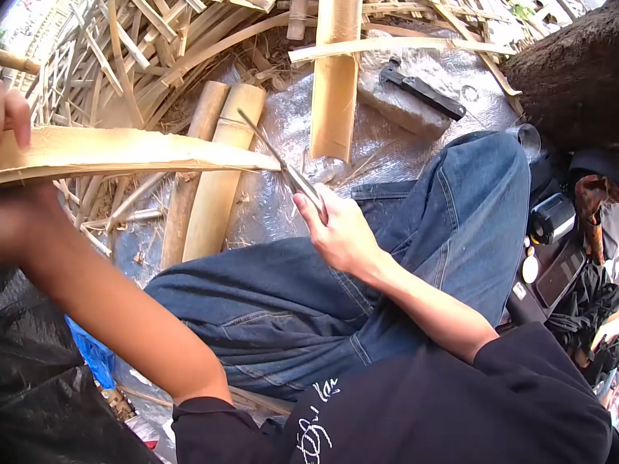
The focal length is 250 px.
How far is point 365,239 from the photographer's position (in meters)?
0.32

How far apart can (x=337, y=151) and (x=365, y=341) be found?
0.35 metres

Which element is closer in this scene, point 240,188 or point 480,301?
point 480,301

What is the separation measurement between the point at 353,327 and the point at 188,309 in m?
0.26

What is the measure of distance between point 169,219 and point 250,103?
0.29 m

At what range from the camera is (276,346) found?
332mm

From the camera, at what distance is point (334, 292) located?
41.8cm

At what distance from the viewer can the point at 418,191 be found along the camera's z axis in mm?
359

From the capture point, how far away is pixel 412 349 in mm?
329

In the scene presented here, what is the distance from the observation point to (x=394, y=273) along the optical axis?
31.2cm

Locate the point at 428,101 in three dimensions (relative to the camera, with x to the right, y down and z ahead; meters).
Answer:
(0.200, -0.224, 0.347)

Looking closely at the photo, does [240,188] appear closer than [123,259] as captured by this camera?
Yes

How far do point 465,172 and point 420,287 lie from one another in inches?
7.28

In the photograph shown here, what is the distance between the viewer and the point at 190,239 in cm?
46.6

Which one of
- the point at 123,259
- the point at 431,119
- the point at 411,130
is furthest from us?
the point at 123,259

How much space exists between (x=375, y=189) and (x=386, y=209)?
46 mm

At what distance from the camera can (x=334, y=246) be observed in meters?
0.30

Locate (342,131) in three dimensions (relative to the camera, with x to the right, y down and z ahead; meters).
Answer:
(0.062, -0.190, 0.441)

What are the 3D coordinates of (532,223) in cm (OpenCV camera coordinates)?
(45.8, -1.9, 36.1)

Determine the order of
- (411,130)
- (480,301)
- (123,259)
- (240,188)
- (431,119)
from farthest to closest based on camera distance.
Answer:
(123,259)
(240,188)
(411,130)
(431,119)
(480,301)

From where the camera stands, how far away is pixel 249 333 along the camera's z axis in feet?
1.03

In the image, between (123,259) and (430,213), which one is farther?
(123,259)

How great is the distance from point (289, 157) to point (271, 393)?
0.45 meters
